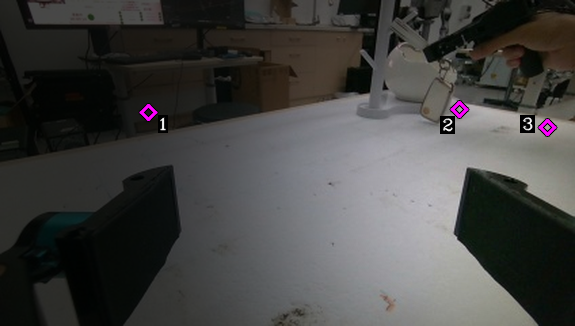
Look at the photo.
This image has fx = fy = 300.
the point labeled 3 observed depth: 48.0 centimetres
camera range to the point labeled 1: 193.5 centimetres
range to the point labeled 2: 58.1 centimetres
